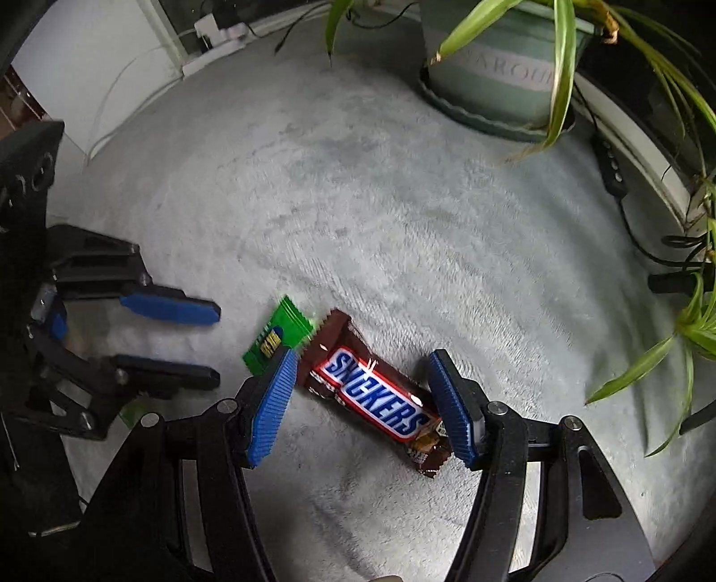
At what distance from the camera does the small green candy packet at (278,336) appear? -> The small green candy packet at (278,336) sits about 0.128 m away.
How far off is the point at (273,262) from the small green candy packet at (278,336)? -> That's roughly 0.051 m.
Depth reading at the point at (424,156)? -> 0.172 m from the camera.
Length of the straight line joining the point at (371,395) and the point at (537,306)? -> It comes to 0.099 m.
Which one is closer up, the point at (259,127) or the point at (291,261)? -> The point at (291,261) is nearer the lens.
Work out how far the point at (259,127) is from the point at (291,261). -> Close to 0.154 m.
